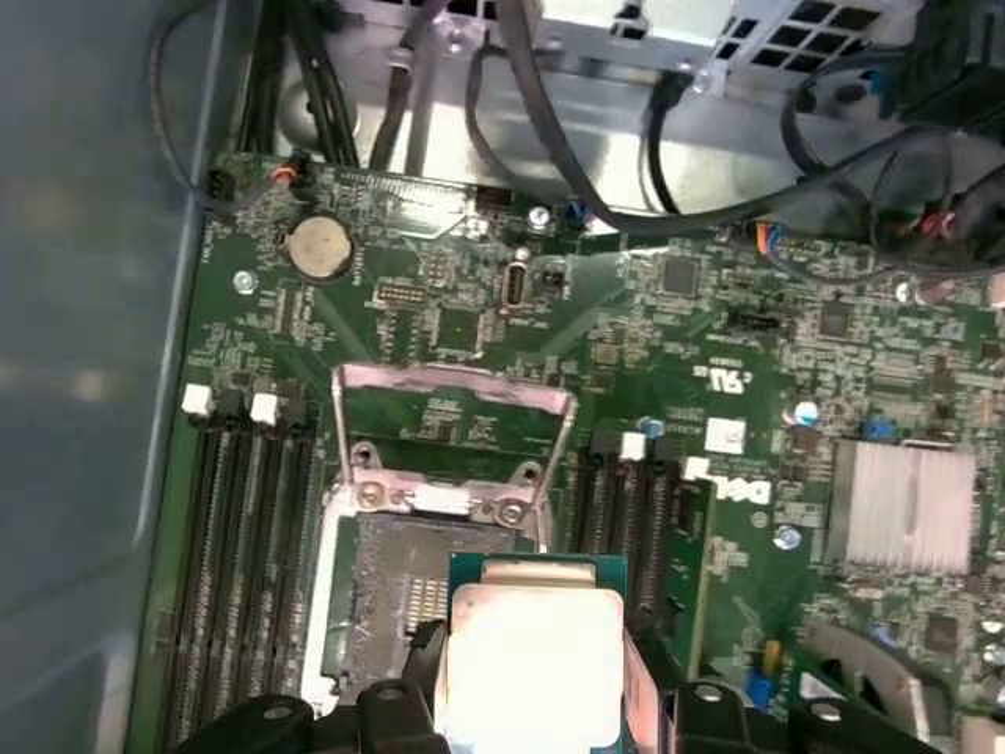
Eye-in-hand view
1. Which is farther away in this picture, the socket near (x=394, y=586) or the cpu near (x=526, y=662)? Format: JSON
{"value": "socket"}
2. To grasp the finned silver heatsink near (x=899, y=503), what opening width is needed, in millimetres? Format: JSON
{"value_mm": 48}
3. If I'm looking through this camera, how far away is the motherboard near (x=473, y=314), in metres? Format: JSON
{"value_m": 0.213}
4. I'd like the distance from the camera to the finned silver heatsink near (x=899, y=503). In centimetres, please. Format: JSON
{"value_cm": 21.0}
